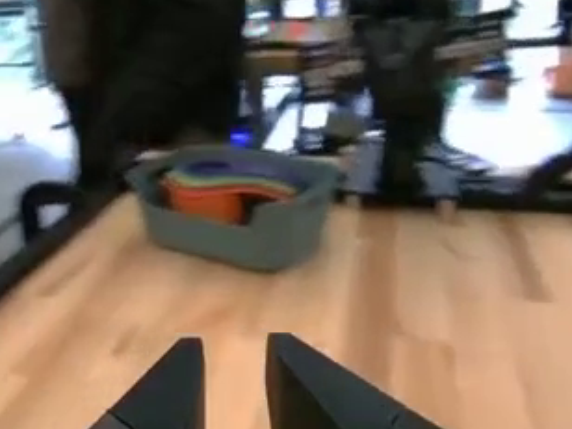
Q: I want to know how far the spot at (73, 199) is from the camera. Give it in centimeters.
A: 75.3 centimeters
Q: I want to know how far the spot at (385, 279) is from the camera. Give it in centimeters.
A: 60.8 centimeters
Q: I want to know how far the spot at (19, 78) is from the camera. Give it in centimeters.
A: 481.8 centimeters
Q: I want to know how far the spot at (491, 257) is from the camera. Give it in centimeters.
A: 65.3 centimeters
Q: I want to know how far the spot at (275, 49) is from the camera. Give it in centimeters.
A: 214.8 centimeters
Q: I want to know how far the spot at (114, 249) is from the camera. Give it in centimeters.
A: 66.5 centimeters
